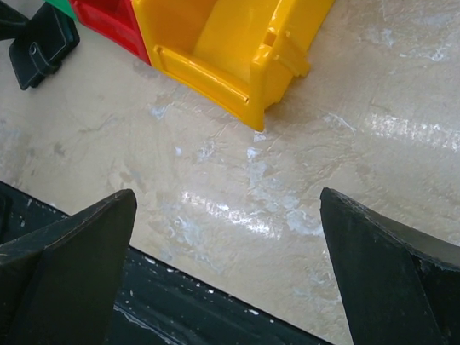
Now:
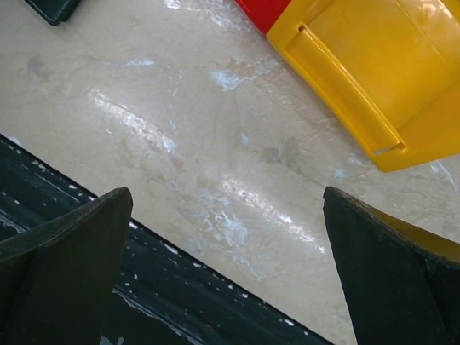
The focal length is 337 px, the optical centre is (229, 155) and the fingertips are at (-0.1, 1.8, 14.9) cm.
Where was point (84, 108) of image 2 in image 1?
[84, 167]
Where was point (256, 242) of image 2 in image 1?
[208, 236]
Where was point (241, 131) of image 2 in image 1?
[175, 145]
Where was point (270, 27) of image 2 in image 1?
[149, 59]
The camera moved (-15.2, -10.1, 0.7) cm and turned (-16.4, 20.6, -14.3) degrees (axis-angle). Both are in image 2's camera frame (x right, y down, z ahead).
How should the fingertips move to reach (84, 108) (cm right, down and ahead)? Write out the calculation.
Match in image 1: (84, 167)
Lens distortion: small
With the camera's turn undone = (84, 167) rotated by (16.4, -20.6, 14.3) degrees = (-93, -11)
Disparity in x = -93 - 84 = -177 px
Pixels from centre = -93 - 229 = -322 px
Depth = (focal length * move right - pixels from centre * move ahead) / disparity = (337 * (-15.2) - (-322) * 0.7) / (-177) = (-5122.4 - (-225.4)) / (-177) = -4897 / (-177) = 27.7 cm
Right of the camera = (x - centre x) * depth / focal length = (84 - 229) * 27.7 / 337 = -11.9 cm
Down from the camera = (y - centre y) * depth / focal length = (108 - 155) * 27.7 / 337 = -3.9 cm
Offset = (right, down, depth) - fingertips = (-11.9, -3.9, 27.7) - (-0.1, 1.8, 14.9) = (-11.8, -5.7, 12.8) cm
Between the fingers? no
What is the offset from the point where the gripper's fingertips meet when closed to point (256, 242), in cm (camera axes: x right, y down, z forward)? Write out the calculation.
Match in image 1: (208, 236)
Lens distortion: small
With the camera's turn undone = (208, 236) rotated by (16.4, -20.6, 14.3) degrees = (71, 117)
Disparity in x = 71 - 256 = -185 px
Pixels from centre = 71 - 229 = -158 px
Depth = (focal length * move right - pixels from centre * move ahead) / disparity = (337 * (-15.2) - (-158) * 0.7) / (-185) = (-5122.4 - (-110.6)) / (-185) = -5011.8 / (-185) = 27.1 cm
Right of the camera = (x - centre x) * depth / focal length = (256 - 229) * 27.1 / 337 = 2.2 cm
Down from the camera = (y - centre y) * depth / focal length = (242 - 155) * 27.1 / 337 = 7.0 cm
Offset = (right, down, depth) - fingertips = (2.2, 7.0, 27.1) - (-0.1, 1.8, 14.9) = (2.3, 5.2, 12.2) cm
Between the fingers? no
